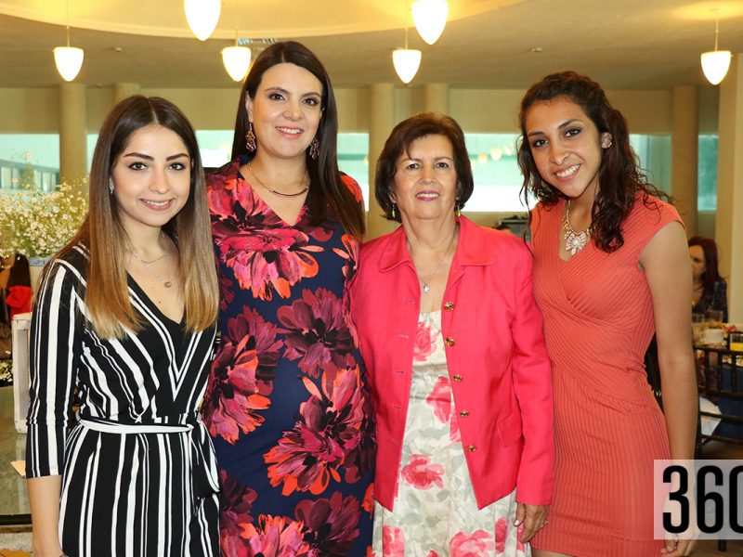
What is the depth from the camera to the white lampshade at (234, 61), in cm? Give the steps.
Edges: (236, 45), (236, 81)
Physical span across the line of sight ≈ 32.4 cm
Apparent span = 81 − 45 = 36 px
Focal length ≈ 810 px
Depth = focal length × physical span ÷ apparent span = 810 × 32.4 ÷ 36 = 729.0 cm
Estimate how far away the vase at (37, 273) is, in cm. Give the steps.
Edges: (34, 257), (36, 294)
Physical span across the line of sight ≈ 15.4 cm
Apparent span = √((36 − 34)² + (294 − 257)²) = 37 px
Depth = focal length × physical span ÷ apparent span = 810 × 15.4 ÷ 37 = 337.1 cm
